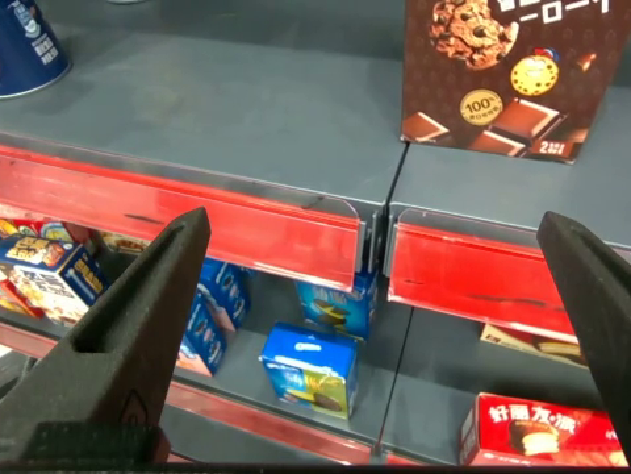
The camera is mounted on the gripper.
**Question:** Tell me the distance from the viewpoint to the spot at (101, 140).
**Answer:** 273mm

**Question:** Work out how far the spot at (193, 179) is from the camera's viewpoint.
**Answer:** 249mm

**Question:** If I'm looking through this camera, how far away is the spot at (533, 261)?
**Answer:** 190mm

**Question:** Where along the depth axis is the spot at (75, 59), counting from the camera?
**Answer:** 343mm

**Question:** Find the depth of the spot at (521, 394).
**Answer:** 498mm

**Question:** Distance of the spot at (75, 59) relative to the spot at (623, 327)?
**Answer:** 390mm

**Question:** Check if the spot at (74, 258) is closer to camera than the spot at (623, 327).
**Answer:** no

